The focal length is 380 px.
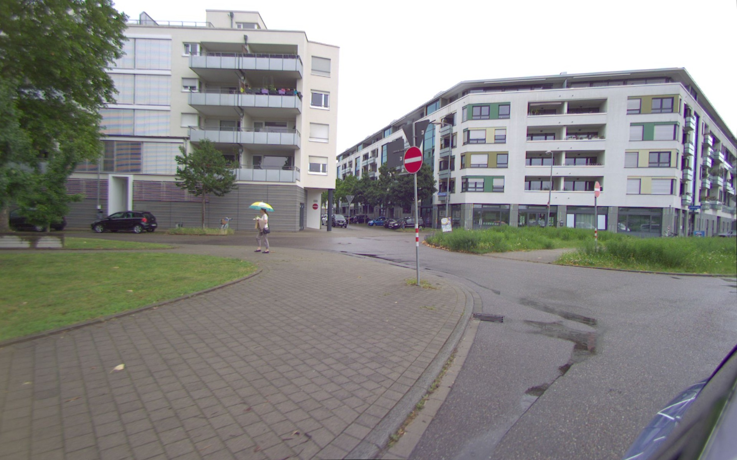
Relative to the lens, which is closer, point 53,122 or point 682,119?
point 53,122

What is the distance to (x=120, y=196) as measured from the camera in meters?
30.8

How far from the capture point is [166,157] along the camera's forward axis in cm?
2943

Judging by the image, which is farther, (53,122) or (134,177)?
(134,177)

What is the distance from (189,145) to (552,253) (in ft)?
86.2

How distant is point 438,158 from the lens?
5235 centimetres

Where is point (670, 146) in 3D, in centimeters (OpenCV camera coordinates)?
(3241, -805, 4020)

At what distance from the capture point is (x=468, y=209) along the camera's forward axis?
1807 inches

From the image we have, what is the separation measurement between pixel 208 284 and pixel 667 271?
13.6 meters

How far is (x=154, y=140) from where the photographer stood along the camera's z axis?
29.4 meters

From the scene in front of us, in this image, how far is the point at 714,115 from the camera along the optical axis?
190 feet

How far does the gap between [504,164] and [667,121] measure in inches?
662

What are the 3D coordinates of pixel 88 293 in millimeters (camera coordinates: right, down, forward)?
(-4154, 983, 5747)

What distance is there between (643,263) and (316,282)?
11.9 m

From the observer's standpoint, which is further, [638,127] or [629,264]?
[638,127]

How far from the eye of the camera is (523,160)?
4415 centimetres

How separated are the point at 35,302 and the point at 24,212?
12113 millimetres

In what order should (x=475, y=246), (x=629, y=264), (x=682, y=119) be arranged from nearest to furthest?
(x=629, y=264) → (x=475, y=246) → (x=682, y=119)

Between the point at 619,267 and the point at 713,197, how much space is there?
54520 mm

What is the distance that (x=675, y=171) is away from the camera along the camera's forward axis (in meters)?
40.1

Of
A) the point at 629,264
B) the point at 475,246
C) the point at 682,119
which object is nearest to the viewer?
the point at 629,264

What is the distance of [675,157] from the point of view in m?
40.1

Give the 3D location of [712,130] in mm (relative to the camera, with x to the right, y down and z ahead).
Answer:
(47418, -12492, 51834)
